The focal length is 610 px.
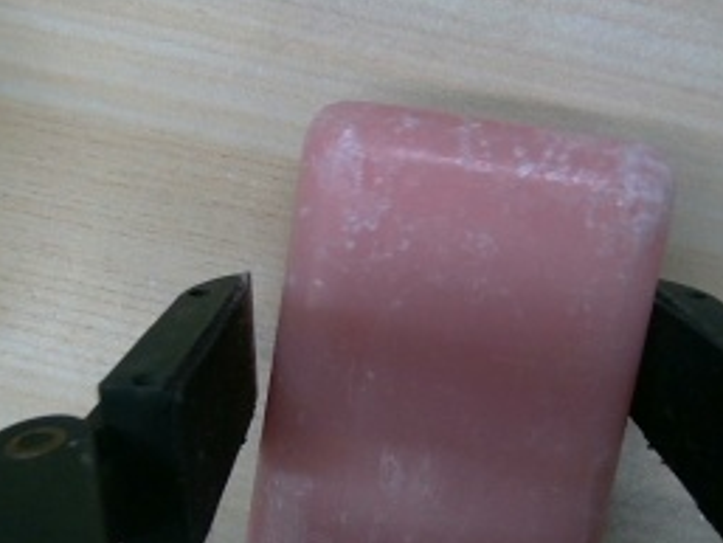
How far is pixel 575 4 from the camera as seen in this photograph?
104mm

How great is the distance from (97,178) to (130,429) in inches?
2.74

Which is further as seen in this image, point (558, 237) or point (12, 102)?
point (12, 102)

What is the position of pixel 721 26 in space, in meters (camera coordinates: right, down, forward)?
(0.061, -0.041, 0.101)

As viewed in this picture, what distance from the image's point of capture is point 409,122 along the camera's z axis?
0.076m

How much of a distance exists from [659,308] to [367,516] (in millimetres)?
48

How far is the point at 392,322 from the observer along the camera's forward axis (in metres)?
0.076

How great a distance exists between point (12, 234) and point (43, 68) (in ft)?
0.109

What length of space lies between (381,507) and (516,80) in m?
0.074

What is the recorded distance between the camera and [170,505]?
0.222 ft

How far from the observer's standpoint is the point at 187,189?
0.386 ft

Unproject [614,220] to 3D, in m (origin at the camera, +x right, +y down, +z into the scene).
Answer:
(0.030, -0.006, 0.072)

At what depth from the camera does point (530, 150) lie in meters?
0.073

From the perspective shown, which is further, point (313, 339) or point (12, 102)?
point (12, 102)

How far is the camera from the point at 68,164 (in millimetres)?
121

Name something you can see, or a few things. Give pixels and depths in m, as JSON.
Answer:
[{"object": "chalky white bloom", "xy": [459, 364], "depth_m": 0.076}]

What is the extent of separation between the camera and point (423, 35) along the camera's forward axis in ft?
0.356

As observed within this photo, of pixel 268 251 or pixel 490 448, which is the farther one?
pixel 268 251
